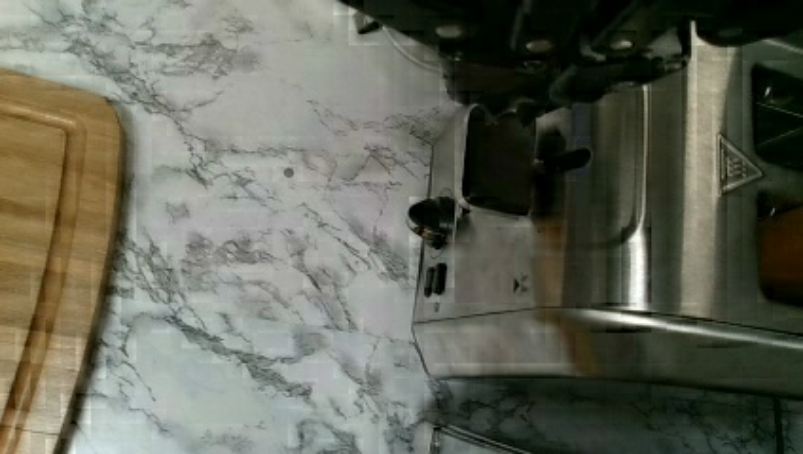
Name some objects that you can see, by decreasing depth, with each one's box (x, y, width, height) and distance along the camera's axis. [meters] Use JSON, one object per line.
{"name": "wooden cutting board", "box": [0, 70, 121, 384], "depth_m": 0.294}
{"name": "stainless steel toaster", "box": [413, 40, 390, 355], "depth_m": 0.190}

